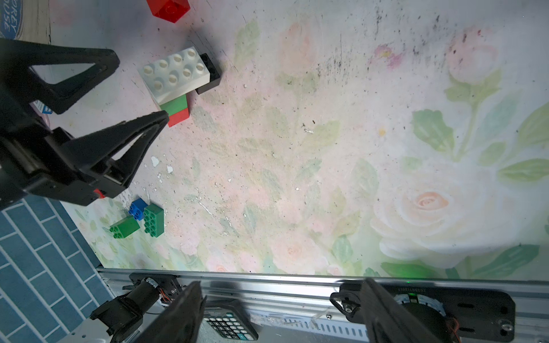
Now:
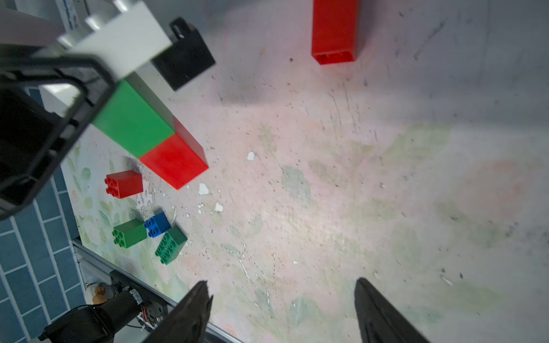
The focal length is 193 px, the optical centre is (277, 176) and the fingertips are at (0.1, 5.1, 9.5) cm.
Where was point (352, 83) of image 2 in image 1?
[196, 25]
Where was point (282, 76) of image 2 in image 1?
[159, 44]
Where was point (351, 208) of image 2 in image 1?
[238, 114]
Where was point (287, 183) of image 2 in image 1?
[197, 121]
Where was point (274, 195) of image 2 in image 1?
[194, 135]
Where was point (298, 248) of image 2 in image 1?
[226, 167]
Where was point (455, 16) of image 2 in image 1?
out of view
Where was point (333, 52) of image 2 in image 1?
[162, 4]
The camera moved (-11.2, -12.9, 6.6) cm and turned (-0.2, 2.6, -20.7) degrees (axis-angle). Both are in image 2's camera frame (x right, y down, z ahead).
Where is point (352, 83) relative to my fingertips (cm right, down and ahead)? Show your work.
In image 1: (196, 25)
Lens distortion: small
Corrected for the turn = (196, 25) rotated by (0.2, -2.6, 20.7) degrees = (246, 1)
Shift in x = 246 - 352 = -106 px
Pixels from centre = 246 - 277 = -31 px
Depth = (focal length × move right - pixels from centre × move ahead) / shift = (193 × (-11.2) - (-31) × 6.6) / (-106) = (-2161.6 - (-204.6)) / (-106) = -1957 / (-106) = 18.5 cm
Right of the camera ≈ 7.2 cm
Down from the camera ≈ -8.4 cm
From the fingertips = (right, down, depth) - fingertips = (7.2, -8.4, 18.5) - (0.1, 5.1, 9.5) = (7.1, -13.5, 9.0) cm
Between the fingers? no
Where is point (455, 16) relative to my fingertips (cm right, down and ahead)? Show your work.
In image 1: out of view, so can't triangulate
Estimated depth ≈ 13.9 cm
Right of the camera ≈ 12.9 cm
Down from the camera ≈ -10.8 cm
From the fingertips = (right, down, depth) - fingertips = (12.9, -10.8, 13.9) - (0.1, 5.1, 9.5) = (12.8, -15.9, 4.4) cm
Between the fingers? no
